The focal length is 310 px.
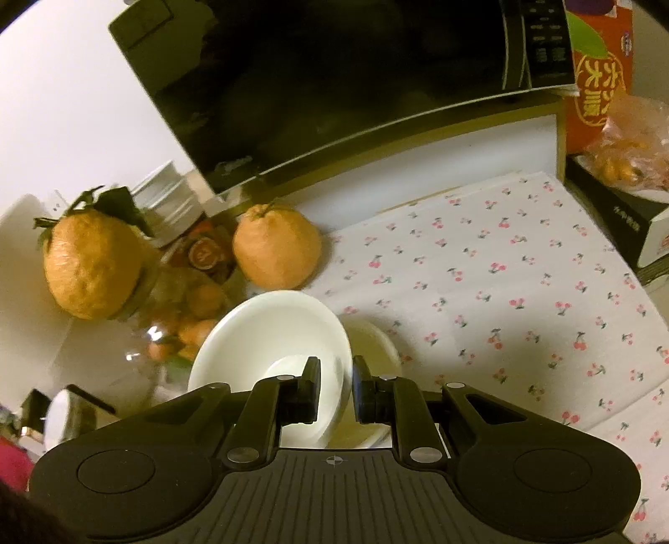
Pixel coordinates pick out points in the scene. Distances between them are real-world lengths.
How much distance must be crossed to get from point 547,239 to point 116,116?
0.520 m

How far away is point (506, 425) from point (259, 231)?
0.270 meters

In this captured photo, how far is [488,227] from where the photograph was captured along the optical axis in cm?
29.7

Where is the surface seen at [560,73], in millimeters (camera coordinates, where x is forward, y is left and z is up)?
(205, -239, 231)

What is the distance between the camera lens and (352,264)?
335mm

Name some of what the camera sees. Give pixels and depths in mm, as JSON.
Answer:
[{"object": "smaller bowl", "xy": [376, 339], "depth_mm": 253}]

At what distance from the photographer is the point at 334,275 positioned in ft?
1.094

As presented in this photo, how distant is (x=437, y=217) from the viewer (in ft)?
1.090

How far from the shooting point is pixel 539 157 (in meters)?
0.331

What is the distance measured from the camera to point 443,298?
265mm

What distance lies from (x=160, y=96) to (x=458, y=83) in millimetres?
276

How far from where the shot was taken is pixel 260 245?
29.2cm

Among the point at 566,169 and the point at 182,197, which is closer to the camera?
the point at 182,197

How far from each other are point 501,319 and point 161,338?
31.5 cm

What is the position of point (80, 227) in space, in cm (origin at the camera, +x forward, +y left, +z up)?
(18.0, 20.0, 4.9)

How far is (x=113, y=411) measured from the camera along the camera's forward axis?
0.260 metres

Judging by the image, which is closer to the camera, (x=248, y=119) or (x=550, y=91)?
(x=248, y=119)

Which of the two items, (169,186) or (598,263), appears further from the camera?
(169,186)
